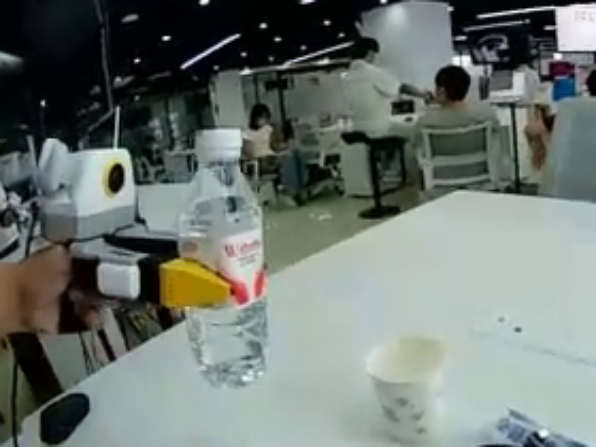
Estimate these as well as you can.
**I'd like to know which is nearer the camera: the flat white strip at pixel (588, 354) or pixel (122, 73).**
flat white strip at pixel (588, 354)

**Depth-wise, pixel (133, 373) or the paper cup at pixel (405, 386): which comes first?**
paper cup at pixel (405, 386)

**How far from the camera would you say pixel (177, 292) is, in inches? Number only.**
10.7

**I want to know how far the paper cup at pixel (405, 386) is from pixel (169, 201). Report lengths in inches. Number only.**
88.5

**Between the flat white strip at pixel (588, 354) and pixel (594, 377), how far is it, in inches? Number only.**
1.8

